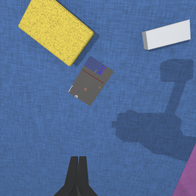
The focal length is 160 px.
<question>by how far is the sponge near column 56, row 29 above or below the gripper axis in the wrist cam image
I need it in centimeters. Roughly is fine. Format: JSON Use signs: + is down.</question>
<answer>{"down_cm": -10}</answer>
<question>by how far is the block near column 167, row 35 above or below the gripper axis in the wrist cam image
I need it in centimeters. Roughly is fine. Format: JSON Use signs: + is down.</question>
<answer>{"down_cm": -9}</answer>
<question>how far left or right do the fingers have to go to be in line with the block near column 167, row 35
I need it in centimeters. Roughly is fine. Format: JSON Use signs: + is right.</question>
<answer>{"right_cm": 13}</answer>
